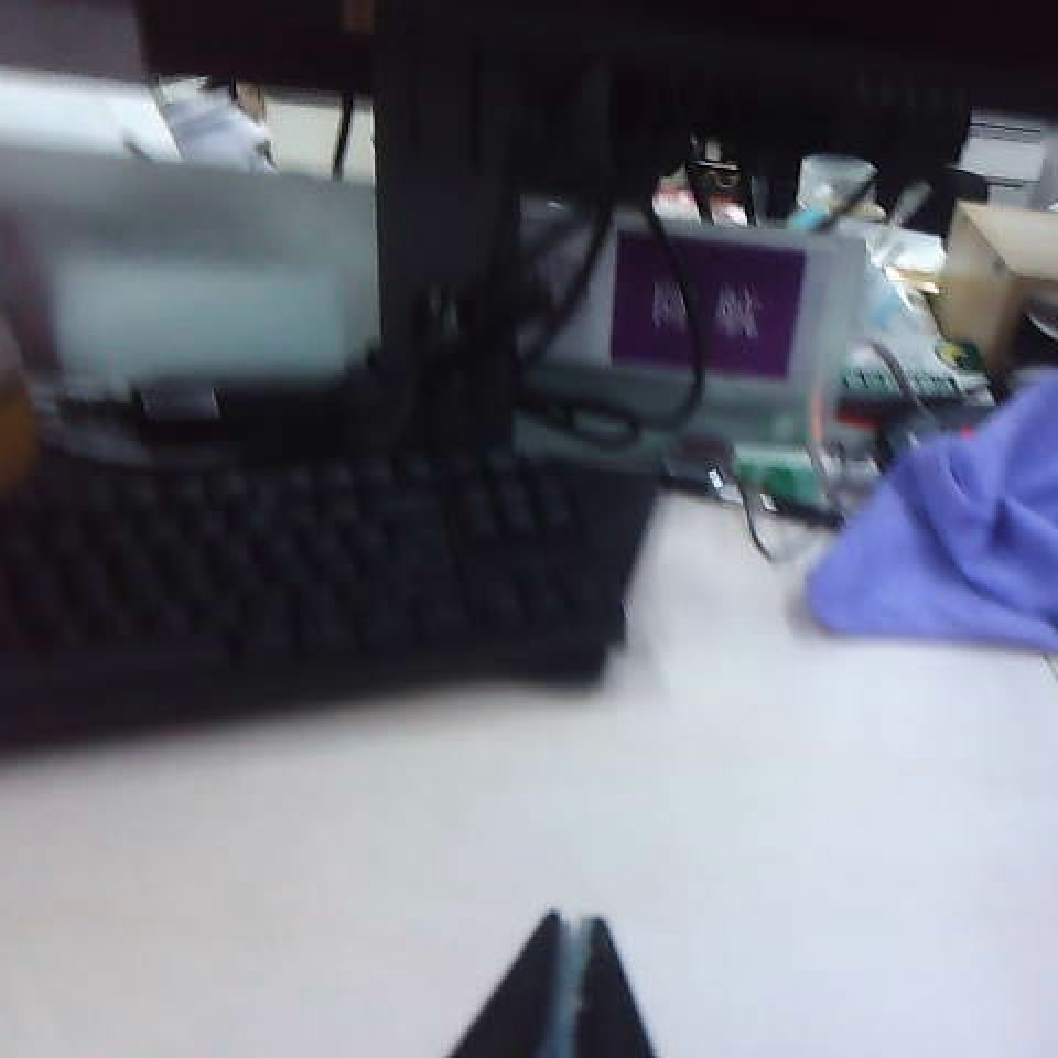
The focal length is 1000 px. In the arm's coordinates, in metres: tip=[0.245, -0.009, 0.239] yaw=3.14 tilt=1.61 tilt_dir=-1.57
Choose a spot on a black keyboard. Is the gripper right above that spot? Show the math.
Black keyboard: pixel (120, 600)
Going straight down, the gripper lands: below the picture
Error right in the picture ~ -0.209 m
Error up in the picture ~ 0.287 m
Picture right, in the arm's axes = (cos(yaw), sin(yaw)) = (cos(3.14), sin(3.14)) = (-1.000, 0.002)
Picture up, in the arm's axes = (-sin(yaw), cos(yaw)) = (-0.002, -1.000)
Move = error right * picture right + error up * picture up = -0.209 * (-1.000, 0.002) + 0.287 * (-0.002, -1.000) = (0.208, -0.287) m
New position = tip + move = (0.245, -0.009) + (0.208, -0.287) = (0.453, -0.296) m
Distance to move = sqrt(0.208**2 + (-0.287)**2) = 0.354 m
Lined up (within 0.02 m)? 0.354 >= 0.02, so no
